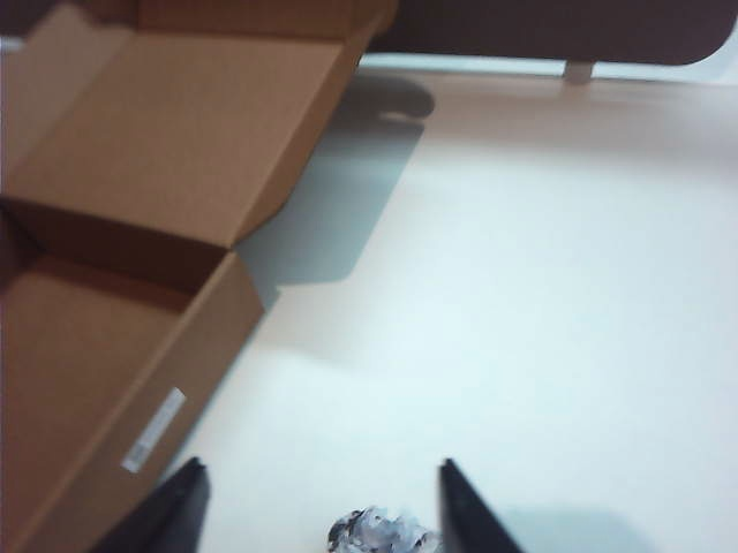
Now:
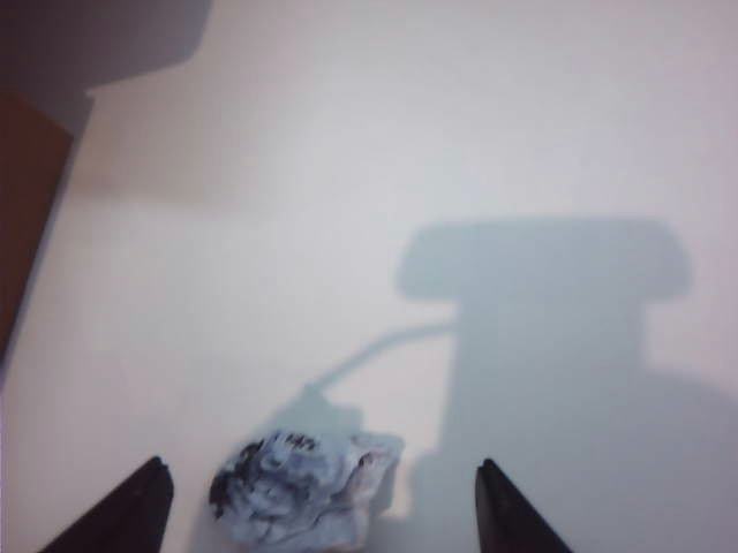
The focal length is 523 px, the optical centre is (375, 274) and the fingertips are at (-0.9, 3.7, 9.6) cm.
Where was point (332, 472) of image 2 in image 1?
[407, 535]
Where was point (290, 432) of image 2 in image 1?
[376, 513]
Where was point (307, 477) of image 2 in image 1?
[391, 535]
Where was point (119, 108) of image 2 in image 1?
[297, 301]
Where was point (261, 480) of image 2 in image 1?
[358, 536]
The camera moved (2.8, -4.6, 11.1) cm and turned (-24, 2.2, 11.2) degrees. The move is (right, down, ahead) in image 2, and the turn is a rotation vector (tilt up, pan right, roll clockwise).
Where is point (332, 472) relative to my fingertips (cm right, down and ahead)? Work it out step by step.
Same point in image 1: (407, 535)
Lens distortion: small
Without the rotation = (407, 535) rotated by (24, -2.2, -11.2) degrees = (409, 290)
Disparity in y = 290 - 472 = -182 px
Pixels from centre = 290 - 274 = 16 px
Depth = (focal length × move down - pixels from centre × move ahead) / disparity = (523 × (-4.6) - 16 × 11.1) / (-182) = (-2405.8 - 177.6) / (-182) = -2583.4 / (-182) = 14.2 cm
Right of the camera = (x - centre x) × depth / focal length = (332 - 375) × 14.2 / 523 = -1.2 cm
Down from the camera = (y - centre y) × depth / focal length = (472 - 274) × 14.2 / 523 = 5.4 cm
Offset = (right, down, depth) - fingertips = (-1.2, 5.4, 14.2) - (-0.9, 3.7, 9.6) = (-0.3, 1.7, 4.6) cm
Would closing now pinch that exact spot? no
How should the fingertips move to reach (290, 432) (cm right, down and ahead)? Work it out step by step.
Same point in image 1: (376, 513)
Lens distortion: small
Without the rotation = (376, 513) rotated by (24, -2.2, -11.2) degrees = (378, 278)
Disparity in y = 278 - 432 = -154 px
Pixels from centre = 278 - 274 = 4 px
Depth = (focal length × move down - pixels from centre × move ahead) / disparity = (523 × (-4.6) - 4 × 11.1) / (-154) = (-2405.8 - 44.4) / (-154) = -2450.2 / (-154) = 15.9 cm
Right of the camera = (x - centre x) × depth / focal length = (290 - 375) × 15.9 / 523 = -2.6 cm
Down from the camera = (y - centre y) × depth / focal length = (432 - 274) × 15.9 / 523 = 4.8 cm
Offset = (right, down, depth) - fingertips = (-2.6, 4.8, 15.9) - (-0.9, 3.7, 9.6) = (-1.7, 1.1, 6.3) cm
Would closing now pinch that exact spot? no
